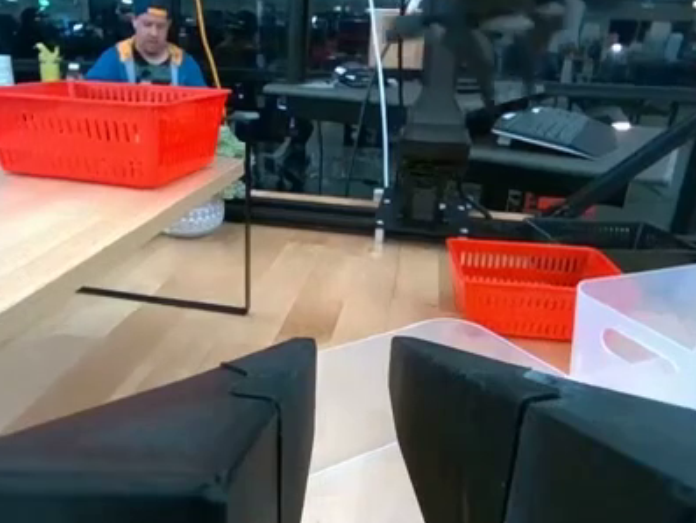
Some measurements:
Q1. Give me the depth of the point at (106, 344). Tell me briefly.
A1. In this image, the depth of the point at (106, 344) is roughly 46 cm.

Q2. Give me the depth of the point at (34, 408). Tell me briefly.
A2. In this image, the depth of the point at (34, 408) is roughly 38 cm.

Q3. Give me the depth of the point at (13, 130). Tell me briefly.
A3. In this image, the depth of the point at (13, 130) is roughly 38 cm.

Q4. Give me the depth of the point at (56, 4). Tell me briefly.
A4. In this image, the depth of the point at (56, 4) is roughly 284 cm.

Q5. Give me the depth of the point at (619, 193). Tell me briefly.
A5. In this image, the depth of the point at (619, 193) is roughly 90 cm.

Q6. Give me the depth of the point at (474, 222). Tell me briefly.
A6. In this image, the depth of the point at (474, 222) is roughly 79 cm.

